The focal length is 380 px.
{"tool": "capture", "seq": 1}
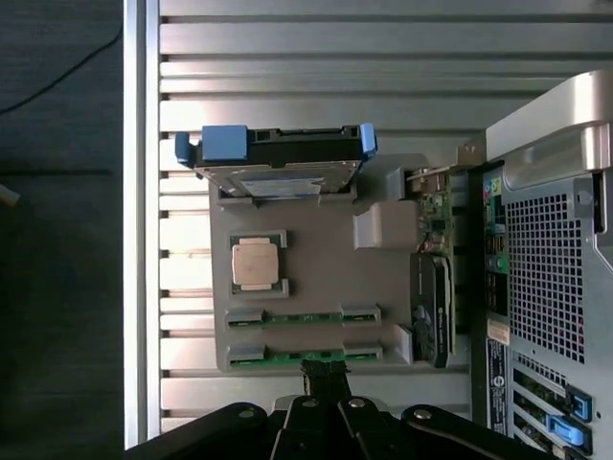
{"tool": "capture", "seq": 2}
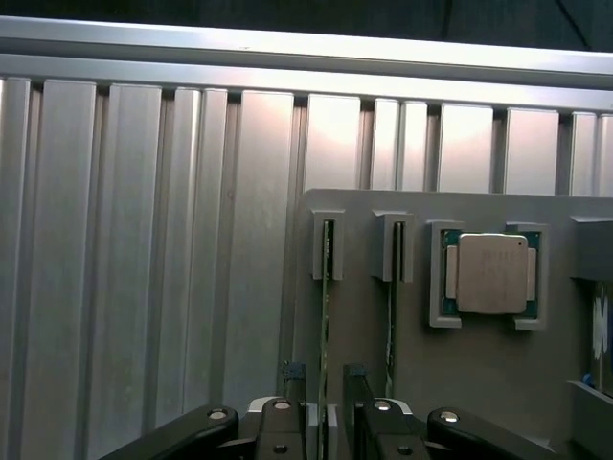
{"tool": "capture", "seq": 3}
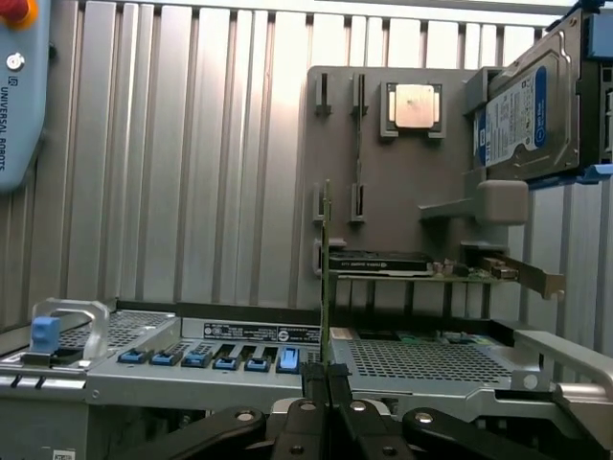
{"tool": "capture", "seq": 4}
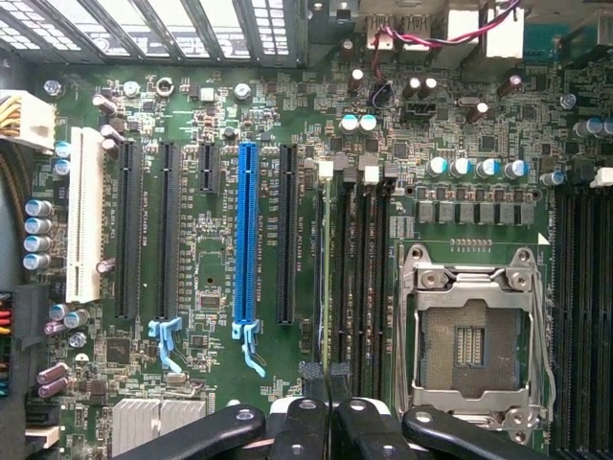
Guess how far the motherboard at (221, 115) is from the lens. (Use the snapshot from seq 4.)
199 mm
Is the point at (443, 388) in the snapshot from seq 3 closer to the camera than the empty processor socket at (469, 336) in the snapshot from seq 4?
no
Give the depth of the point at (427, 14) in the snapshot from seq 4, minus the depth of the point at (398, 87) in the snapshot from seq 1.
-207 mm
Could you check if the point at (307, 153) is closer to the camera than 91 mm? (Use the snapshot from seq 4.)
no
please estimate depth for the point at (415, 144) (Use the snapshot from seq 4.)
198 mm
